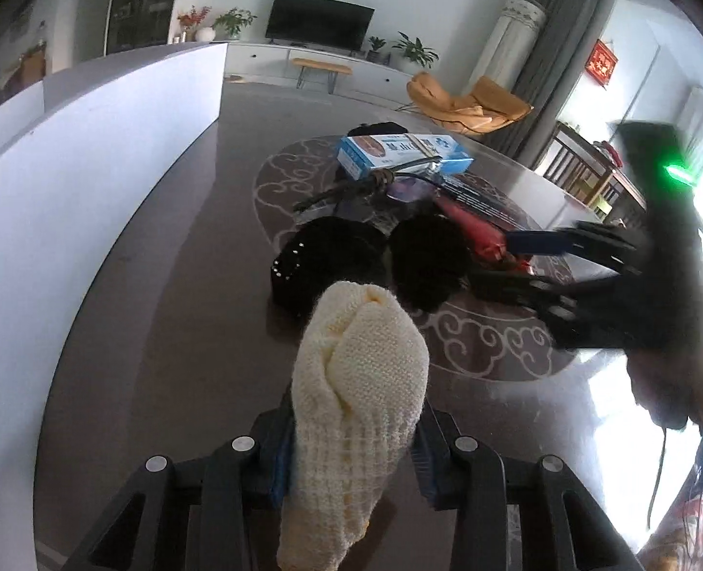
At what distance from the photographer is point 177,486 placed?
0.056 metres

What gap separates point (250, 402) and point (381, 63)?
3002 millimetres

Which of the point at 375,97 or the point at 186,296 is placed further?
the point at 375,97

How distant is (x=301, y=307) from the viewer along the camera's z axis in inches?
5.94

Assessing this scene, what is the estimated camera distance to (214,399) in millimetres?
112

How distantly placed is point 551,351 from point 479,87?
2.613 m

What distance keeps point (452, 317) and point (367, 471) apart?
12.5 cm

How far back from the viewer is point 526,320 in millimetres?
202

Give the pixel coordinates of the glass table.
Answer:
[165, 363]

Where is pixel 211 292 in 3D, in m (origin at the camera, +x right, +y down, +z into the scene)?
(-0.074, 0.003, 0.148)

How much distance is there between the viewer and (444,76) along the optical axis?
230.5 cm

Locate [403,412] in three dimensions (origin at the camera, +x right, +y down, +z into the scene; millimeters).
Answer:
(15, 36, 80)

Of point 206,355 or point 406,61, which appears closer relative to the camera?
point 206,355

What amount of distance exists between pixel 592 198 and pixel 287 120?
231.6cm

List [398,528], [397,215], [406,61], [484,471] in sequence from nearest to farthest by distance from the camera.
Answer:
[484,471], [398,528], [397,215], [406,61]

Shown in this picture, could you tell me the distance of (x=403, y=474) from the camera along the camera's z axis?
0.112 metres

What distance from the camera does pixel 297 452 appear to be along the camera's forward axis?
0.258 feet

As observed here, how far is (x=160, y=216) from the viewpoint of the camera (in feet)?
0.566
